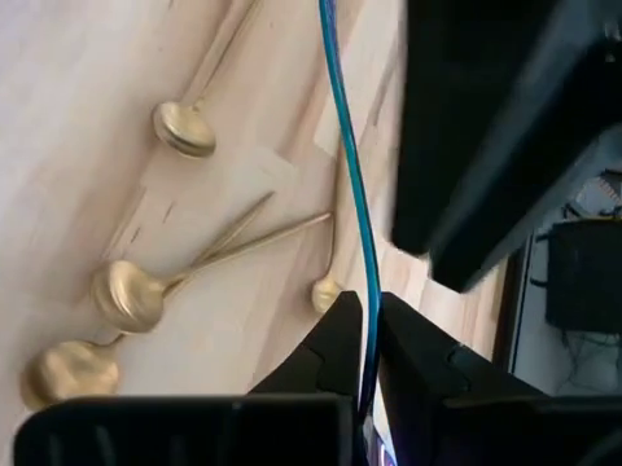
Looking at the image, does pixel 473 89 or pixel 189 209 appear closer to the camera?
pixel 473 89

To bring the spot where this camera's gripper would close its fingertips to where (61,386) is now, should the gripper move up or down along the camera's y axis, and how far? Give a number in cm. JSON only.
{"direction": "down", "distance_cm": 5.2}

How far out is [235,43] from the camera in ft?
0.93

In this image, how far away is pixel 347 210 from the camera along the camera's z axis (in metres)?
0.33

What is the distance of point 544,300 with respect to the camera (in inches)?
88.43

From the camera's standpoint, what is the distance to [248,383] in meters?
0.27

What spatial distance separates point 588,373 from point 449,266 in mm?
2933

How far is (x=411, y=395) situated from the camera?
0.08m

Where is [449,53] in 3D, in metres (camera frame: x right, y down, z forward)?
(0.029, -0.037, 0.086)

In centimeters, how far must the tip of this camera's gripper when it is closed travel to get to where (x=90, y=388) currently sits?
16.8

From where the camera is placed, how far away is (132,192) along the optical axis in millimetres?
235

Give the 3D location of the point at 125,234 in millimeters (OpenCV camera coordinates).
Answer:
(-99, 1, 230)

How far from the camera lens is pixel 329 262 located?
0.32 meters

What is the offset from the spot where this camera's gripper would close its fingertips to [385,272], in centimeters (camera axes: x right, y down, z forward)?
(4.7, 1.4, 24.3)

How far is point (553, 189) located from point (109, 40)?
0.24 meters

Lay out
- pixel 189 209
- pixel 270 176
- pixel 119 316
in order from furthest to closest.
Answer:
pixel 270 176 > pixel 189 209 > pixel 119 316

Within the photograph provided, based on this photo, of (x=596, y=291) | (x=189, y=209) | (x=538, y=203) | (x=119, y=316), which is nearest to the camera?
(x=538, y=203)

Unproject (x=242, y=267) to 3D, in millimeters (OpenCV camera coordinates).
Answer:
(-43, 22, 271)

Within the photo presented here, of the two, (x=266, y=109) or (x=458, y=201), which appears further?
(x=266, y=109)

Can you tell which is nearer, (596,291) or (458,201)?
(458,201)

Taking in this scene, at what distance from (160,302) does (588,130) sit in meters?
0.20

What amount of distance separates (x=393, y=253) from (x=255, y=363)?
0.505ft

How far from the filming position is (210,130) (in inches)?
10.32

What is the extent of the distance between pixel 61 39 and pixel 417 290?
12.19 inches

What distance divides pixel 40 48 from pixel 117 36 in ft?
0.13

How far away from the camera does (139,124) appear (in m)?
0.24

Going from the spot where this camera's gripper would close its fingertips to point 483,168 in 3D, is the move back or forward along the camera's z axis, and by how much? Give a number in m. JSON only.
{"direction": "back", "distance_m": 0.026}
